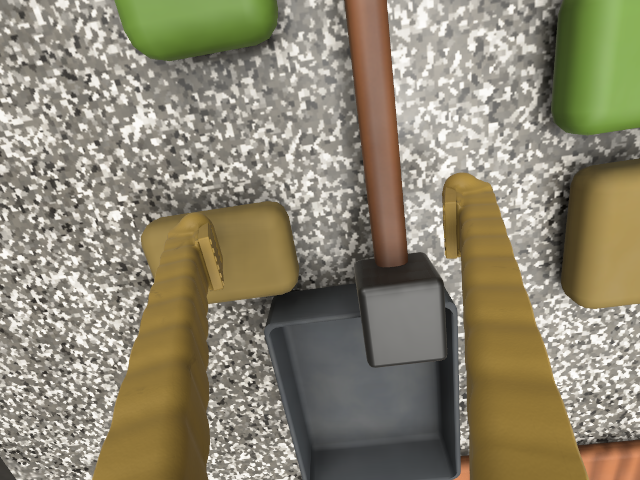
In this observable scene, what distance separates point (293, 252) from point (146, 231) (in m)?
0.111

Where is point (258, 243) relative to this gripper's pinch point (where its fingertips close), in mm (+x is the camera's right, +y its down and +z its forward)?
(-50, 13, 34)

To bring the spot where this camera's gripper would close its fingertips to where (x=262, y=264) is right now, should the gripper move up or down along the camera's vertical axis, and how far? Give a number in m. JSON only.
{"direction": "down", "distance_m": 0.029}

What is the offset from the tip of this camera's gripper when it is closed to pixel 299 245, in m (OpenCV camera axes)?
(-0.023, 0.016, 0.077)

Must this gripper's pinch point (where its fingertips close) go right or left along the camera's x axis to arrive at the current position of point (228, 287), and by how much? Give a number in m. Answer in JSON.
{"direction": "left", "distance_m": 0.076}

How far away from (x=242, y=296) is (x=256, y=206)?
72 millimetres

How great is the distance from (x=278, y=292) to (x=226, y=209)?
0.248ft

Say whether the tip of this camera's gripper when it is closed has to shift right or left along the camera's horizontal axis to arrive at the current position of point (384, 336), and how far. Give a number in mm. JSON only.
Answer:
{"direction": "right", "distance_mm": 35}

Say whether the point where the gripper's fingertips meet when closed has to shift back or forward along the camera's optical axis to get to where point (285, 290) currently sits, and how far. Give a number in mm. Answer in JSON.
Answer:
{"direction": "forward", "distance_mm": 52}

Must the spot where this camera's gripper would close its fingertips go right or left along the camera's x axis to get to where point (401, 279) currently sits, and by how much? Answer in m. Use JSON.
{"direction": "right", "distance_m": 0.044}

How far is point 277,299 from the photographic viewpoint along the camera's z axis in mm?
315

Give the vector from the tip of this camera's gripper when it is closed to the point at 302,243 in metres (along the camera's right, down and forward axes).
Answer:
(-0.020, 0.014, 0.077)

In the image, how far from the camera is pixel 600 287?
10.88 inches

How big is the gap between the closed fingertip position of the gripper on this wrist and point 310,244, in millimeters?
79

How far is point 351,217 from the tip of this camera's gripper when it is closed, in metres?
0.070

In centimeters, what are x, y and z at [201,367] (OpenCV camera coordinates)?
(-4.0, 4.3, 12.2)

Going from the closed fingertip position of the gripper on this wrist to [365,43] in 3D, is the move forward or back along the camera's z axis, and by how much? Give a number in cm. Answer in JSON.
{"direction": "back", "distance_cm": 3.9}

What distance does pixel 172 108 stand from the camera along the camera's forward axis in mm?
270

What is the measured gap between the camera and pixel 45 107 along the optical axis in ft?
0.892

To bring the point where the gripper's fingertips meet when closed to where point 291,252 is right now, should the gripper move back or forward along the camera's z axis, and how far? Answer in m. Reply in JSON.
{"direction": "forward", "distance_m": 0.047}
